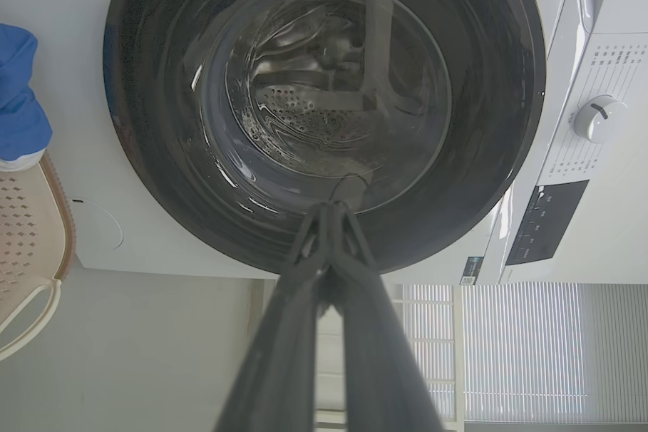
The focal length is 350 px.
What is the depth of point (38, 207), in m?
0.44
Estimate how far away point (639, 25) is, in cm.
38.3
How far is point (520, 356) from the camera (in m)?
1.71
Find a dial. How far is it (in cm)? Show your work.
Position in the image: (599, 118)
Edge pixels: (586, 140), (609, 96)
Apparent size = √((609 - 586)² + (140 - 96)²) = 50 px
Real size ≈ 6.0 cm
Distance from the camera = focal length × real size / apparent size = 350 × 6.0 / 50 = 42.0 cm
